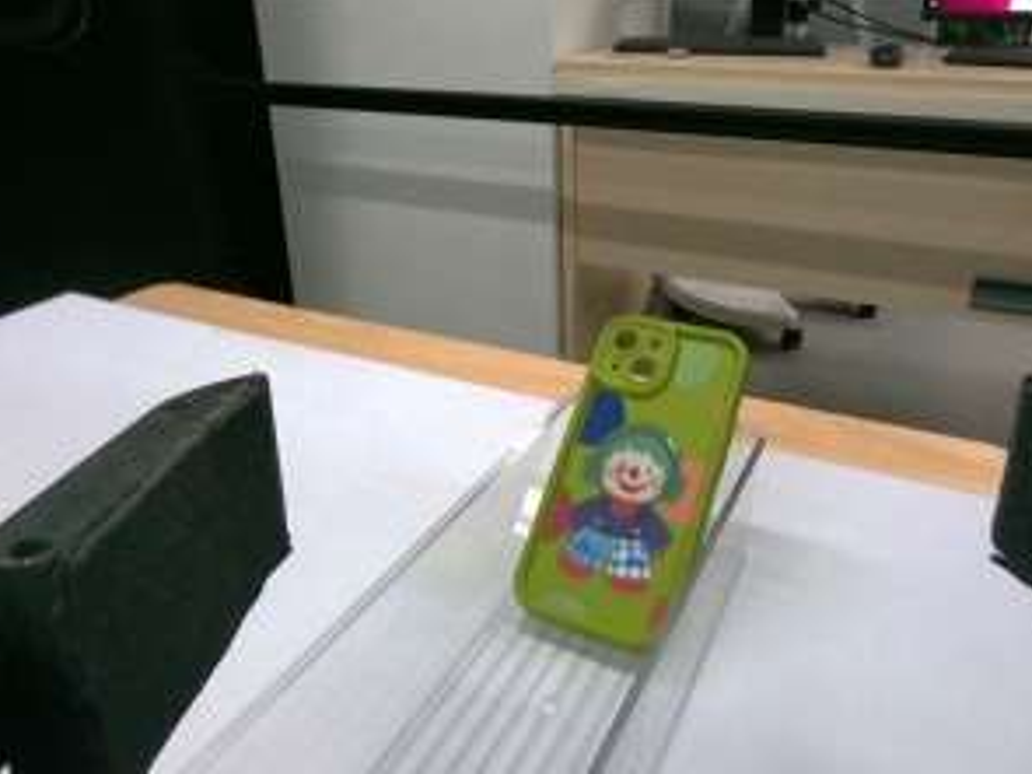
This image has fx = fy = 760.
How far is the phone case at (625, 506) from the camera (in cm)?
35.6
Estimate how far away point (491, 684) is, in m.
0.31
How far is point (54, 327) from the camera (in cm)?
64.4
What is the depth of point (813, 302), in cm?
231.3
